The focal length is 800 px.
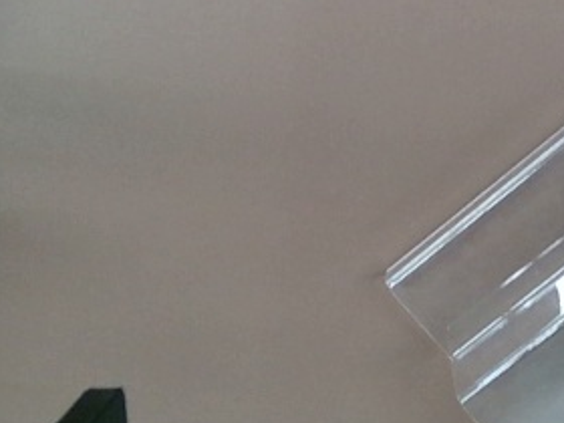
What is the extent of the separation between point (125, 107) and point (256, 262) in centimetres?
15.3

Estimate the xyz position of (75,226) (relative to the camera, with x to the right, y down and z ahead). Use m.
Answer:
(-0.154, 0.009, 0.653)

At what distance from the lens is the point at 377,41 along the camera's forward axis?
579 millimetres

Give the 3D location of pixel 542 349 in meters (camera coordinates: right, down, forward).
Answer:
(0.197, 0.106, 0.600)

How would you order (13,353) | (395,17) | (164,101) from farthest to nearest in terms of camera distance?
(13,353)
(164,101)
(395,17)

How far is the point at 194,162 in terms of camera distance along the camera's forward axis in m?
0.625

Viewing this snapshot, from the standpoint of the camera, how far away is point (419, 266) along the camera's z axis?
1.990 ft

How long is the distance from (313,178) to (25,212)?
8.71 inches

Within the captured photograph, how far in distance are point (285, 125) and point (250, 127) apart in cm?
2.6

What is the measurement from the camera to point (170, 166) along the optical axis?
24.75 inches

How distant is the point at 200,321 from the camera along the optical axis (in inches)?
25.77

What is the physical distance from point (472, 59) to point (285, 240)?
0.198 m

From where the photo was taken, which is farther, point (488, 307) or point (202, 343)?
point (202, 343)

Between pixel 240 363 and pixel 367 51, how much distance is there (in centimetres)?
26.4

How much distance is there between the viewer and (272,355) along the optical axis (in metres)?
0.651

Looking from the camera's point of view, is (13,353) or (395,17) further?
(13,353)

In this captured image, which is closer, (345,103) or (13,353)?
(345,103)

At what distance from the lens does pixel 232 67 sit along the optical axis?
23.74 inches

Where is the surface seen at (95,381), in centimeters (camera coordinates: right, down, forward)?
(-14.3, 13.2, 68.9)

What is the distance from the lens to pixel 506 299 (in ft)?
1.962

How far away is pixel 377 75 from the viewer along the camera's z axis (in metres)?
0.585

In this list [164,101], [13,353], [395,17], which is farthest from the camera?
[13,353]

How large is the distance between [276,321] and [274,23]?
0.754 ft
